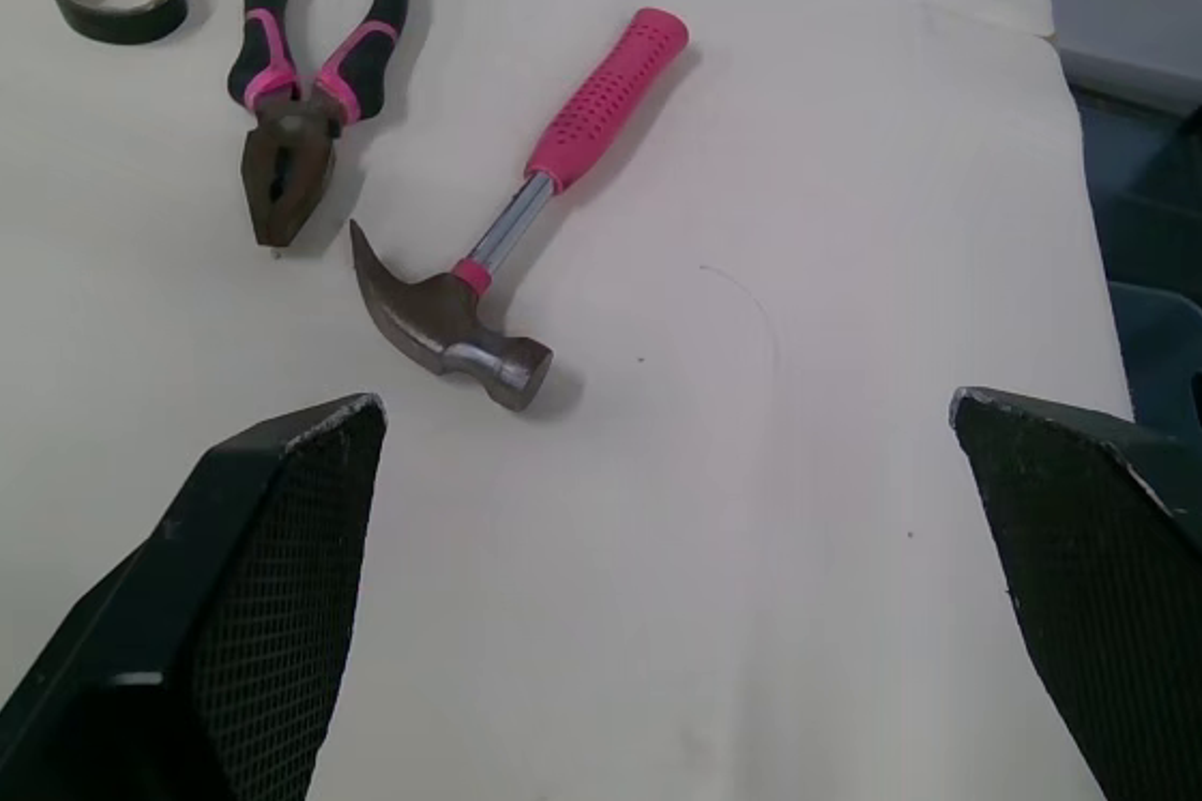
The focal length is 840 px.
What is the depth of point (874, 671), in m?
0.212
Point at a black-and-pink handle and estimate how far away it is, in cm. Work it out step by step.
Position in the image: (584, 129)
Edge pixels: (584, 83), (628, 117)
Size in pixels = √((628 − 584)² + (117 − 83)²) = 56 px
Actual size ≈ 1.9 cm
Depth = focal length × actual size / size in pixels = 840 × 1.9 / 56 = 28.5 cm
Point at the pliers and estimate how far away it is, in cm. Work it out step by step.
Position in the image: (288, 151)
Edge pixels: (232, 68), (382, 98)
Size in pixels = √((382 − 232)² + (98 − 68)²) = 153 px
Actual size ≈ 4.9 cm
Depth = focal length × actual size / size in pixels = 840 × 4.9 / 153 = 26.9 cm
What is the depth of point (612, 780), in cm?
19.0
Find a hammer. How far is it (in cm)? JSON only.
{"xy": [428, 318], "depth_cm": 23.5}
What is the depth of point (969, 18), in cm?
37.5
